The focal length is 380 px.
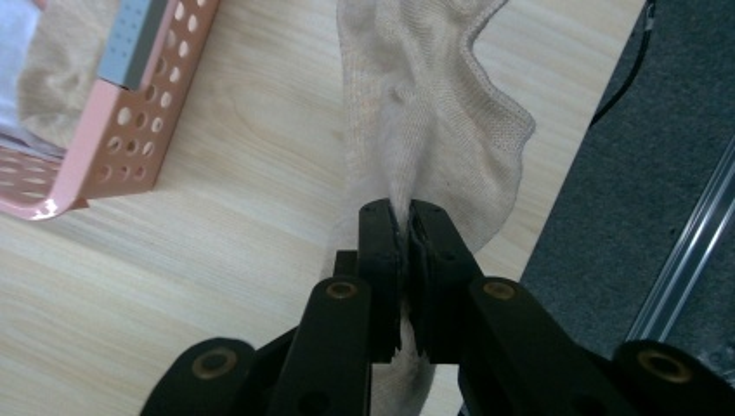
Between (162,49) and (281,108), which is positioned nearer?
(162,49)

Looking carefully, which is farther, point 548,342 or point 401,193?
point 401,193

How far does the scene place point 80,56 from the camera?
21.7 centimetres

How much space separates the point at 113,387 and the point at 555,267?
35.85 inches

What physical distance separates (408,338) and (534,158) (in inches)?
7.08

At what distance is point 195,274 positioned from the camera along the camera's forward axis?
0.243 m

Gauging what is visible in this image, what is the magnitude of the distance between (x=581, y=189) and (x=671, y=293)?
343mm

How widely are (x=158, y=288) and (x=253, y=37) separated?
17.2 cm

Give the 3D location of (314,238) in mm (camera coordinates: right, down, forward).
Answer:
(-33, 20, 241)

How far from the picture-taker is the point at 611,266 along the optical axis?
0.906 meters

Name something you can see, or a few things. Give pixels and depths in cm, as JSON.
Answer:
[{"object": "beige sock", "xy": [416, 104], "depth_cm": 14.2}]

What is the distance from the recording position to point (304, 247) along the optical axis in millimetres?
241

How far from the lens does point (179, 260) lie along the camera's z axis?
242mm

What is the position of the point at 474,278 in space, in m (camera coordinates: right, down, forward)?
(0.022, 0.015, 0.078)

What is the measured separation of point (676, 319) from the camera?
0.917m

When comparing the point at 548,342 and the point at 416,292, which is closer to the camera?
the point at 548,342

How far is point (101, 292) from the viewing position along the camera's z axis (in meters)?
0.244

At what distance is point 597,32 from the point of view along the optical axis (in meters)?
0.231
